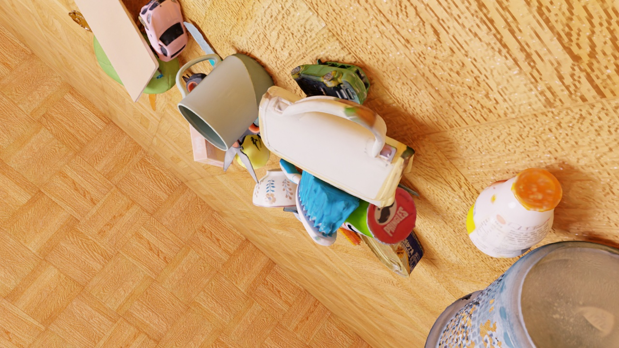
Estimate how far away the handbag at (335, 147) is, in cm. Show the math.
Opposite edges: (262, 97), (409, 171)
Physical size parallel to the image plane ~ 16.8 cm
Size in the image = sqrt((409 - 262)**2 + (171 - 97)**2) = 165 px
Focal length ~ 440 px
Depth = focal length * physical size / size in the image = 440 * 16.8 / 165 = 44.8 cm
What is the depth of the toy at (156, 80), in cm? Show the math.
Opposite edges: (68, 14), (179, 67)
Physical size parallel to the image plane ~ 21.8 cm
Size in the image = sqrt((179 - 68)**2 + (67 - 14)**2) = 123 px
Depth = focal length * physical size / size in the image = 440 * 21.8 / 123 = 78.0 cm
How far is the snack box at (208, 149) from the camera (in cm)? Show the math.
Opposite edges: (189, 124), (222, 167)
Physical size parallel to the image plane ~ 9.9 cm
Size in the image = sqrt((222 - 189)**2 + (167 - 124)**2) = 54 px
Depth = focal length * physical size / size in the image = 440 * 9.9 / 54 = 80.7 cm
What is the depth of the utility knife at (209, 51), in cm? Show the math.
Opposite edges: (188, 22), (257, 125)
Physical size parallel to the image plane ~ 18.6 cm
Size in the image = sqrt((257 - 188)**2 + (125 - 22)**2) = 124 px
Depth = focal length * physical size / size in the image = 440 * 18.6 / 124 = 66.0 cm
